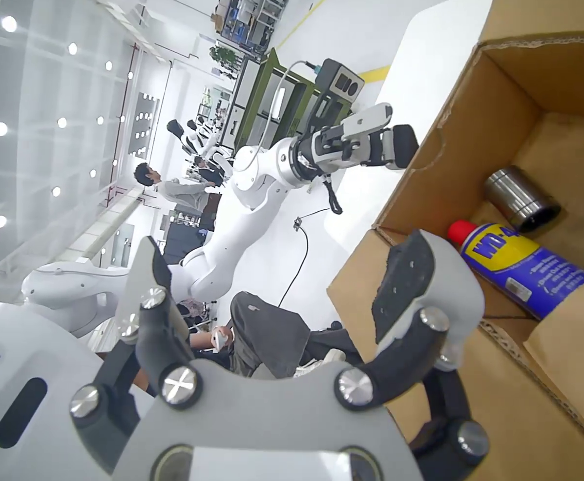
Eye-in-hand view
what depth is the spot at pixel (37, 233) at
421.3 centimeters
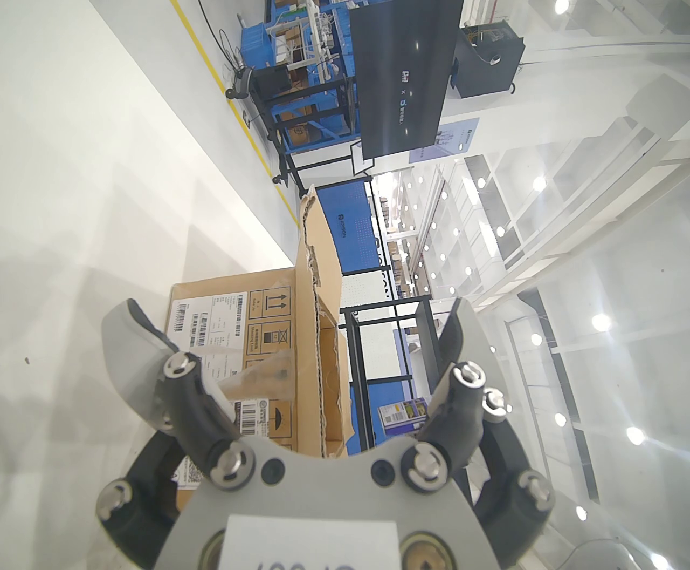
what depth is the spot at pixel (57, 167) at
18.9 centimeters
